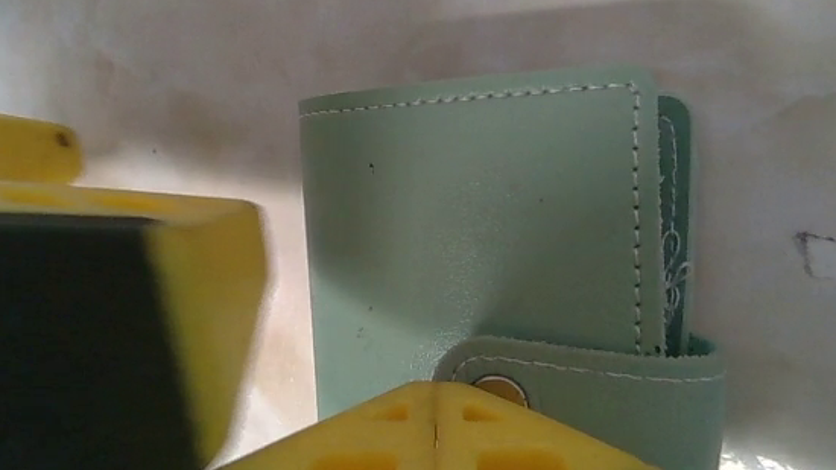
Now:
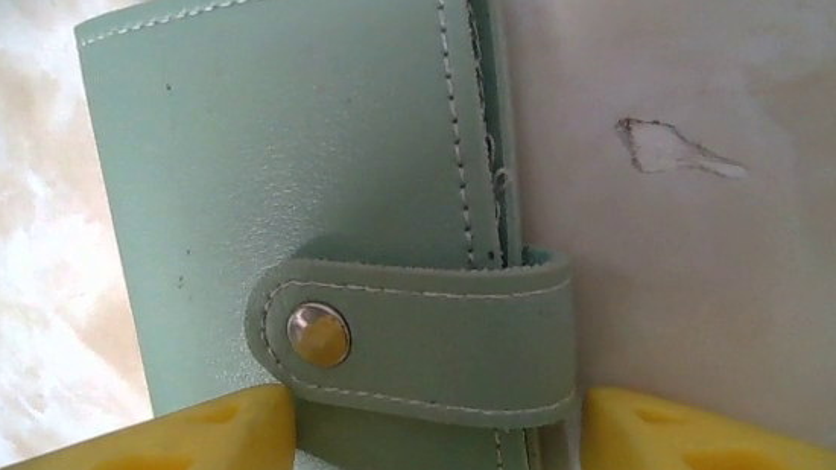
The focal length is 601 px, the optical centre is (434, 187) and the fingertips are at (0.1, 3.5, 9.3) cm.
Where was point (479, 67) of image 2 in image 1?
[664, 181]
